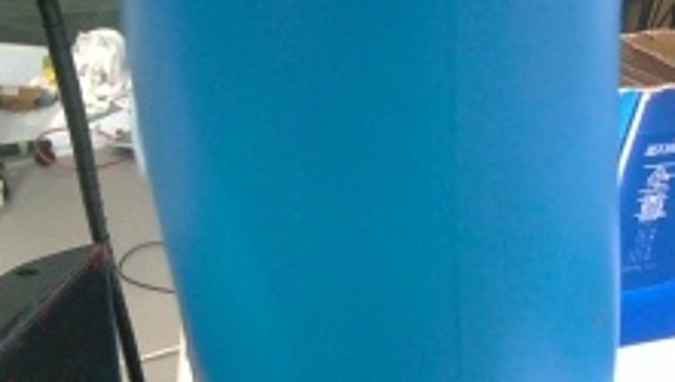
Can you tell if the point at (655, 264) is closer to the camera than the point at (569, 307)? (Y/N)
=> N
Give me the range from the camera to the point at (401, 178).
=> 0.063 metres
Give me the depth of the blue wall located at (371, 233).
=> 0.064 metres
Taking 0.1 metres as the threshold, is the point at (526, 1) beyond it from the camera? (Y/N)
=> N
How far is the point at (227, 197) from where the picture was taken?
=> 0.068 metres
